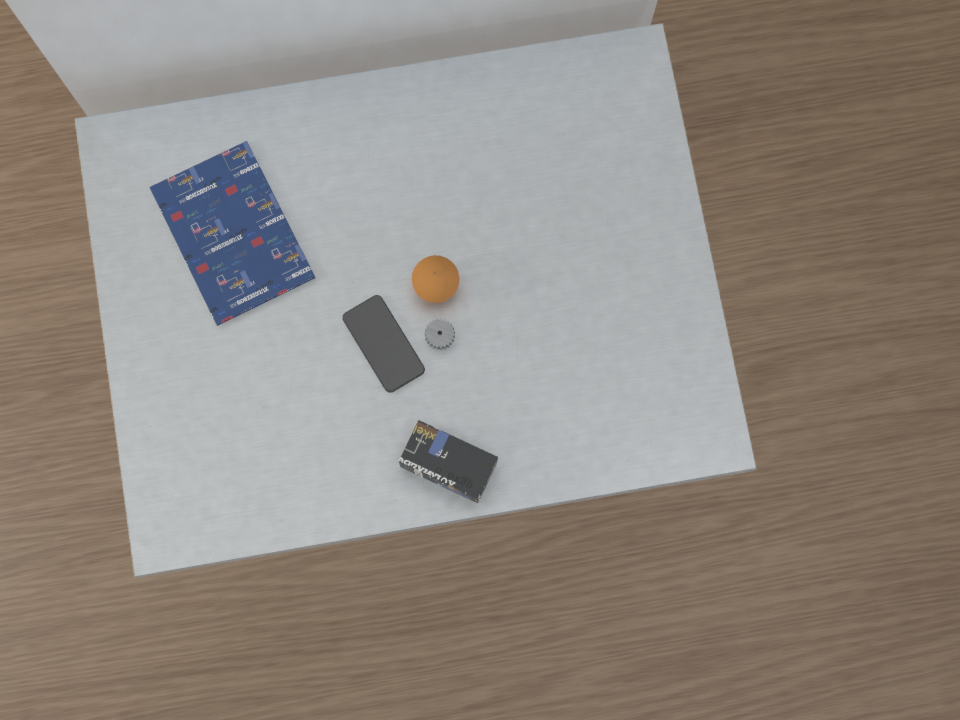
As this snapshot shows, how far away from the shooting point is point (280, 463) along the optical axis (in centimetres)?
228.8

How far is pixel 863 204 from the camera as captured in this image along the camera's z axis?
3344mm

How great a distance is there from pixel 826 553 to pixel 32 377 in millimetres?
1745

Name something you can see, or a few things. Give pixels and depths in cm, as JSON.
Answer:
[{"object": "gear", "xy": [439, 339], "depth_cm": 230.6}, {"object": "box", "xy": [448, 461], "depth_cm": 221.9}]

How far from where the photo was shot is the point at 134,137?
2384 millimetres

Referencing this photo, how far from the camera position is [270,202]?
7.727 feet

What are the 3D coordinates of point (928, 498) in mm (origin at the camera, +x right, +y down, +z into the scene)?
(960, 296, 3221)

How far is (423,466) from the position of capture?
221.7 centimetres

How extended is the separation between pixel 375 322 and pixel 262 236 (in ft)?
0.734

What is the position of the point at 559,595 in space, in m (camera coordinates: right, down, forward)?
(0.168, 0.497, 3.176)

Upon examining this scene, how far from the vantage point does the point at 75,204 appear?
3.330m

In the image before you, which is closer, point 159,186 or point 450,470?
point 450,470

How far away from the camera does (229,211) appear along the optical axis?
7.716 feet

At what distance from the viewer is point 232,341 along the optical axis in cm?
232.3

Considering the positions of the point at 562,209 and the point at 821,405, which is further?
the point at 821,405

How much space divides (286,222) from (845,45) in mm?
1632

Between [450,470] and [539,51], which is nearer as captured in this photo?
[450,470]

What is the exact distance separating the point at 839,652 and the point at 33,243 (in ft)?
6.392
